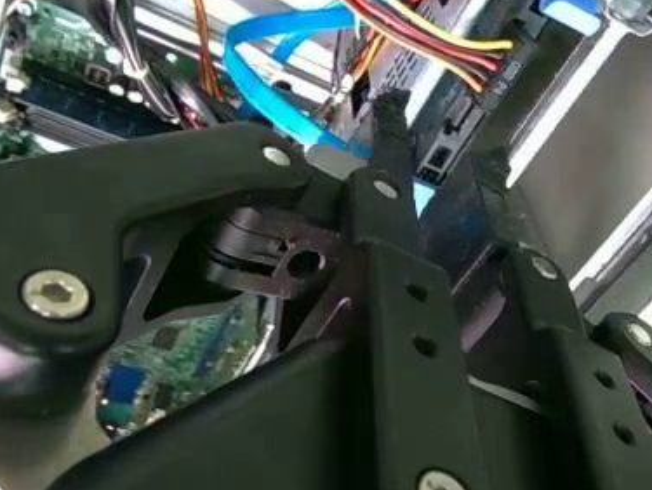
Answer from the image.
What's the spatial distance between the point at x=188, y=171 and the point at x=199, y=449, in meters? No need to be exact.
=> 0.04 meters
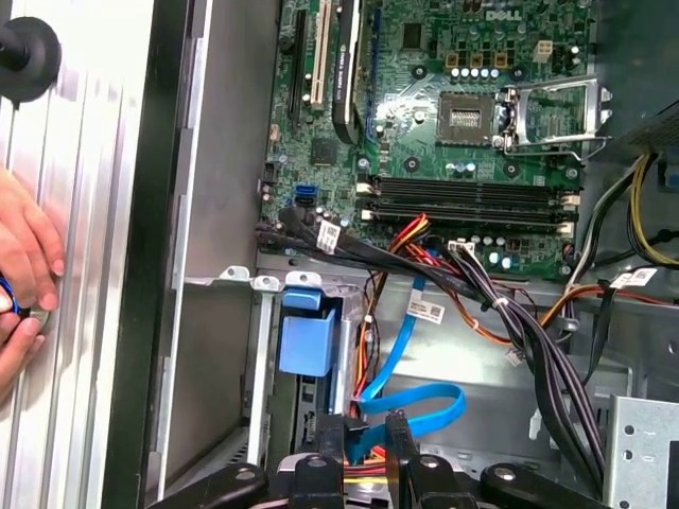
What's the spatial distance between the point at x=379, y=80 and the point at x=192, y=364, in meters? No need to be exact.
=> 0.26 meters
